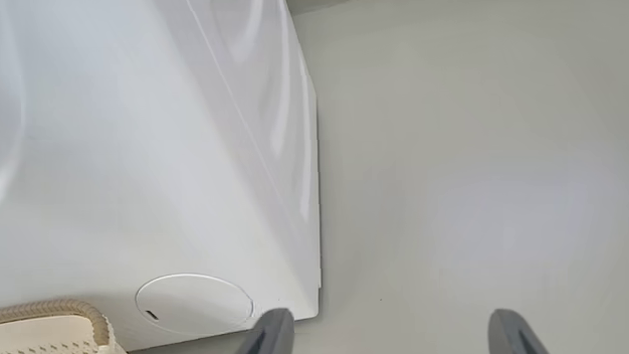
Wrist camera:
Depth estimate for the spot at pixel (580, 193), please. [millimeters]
The spot at pixel (580, 193) lies at roughly 545mm from the camera.

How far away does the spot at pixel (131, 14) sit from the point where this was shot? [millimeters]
From the lens, the spot at pixel (131, 14) is about 299mm away.

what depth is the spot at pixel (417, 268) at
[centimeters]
From the lens, the spot at pixel (417, 268) is about 54.0cm away.

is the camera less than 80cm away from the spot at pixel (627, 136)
Yes

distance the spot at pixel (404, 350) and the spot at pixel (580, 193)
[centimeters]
The direct distance between the spot at pixel (404, 350) and the spot at pixel (580, 193) works out to 28.0cm.

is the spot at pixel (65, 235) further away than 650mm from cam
No

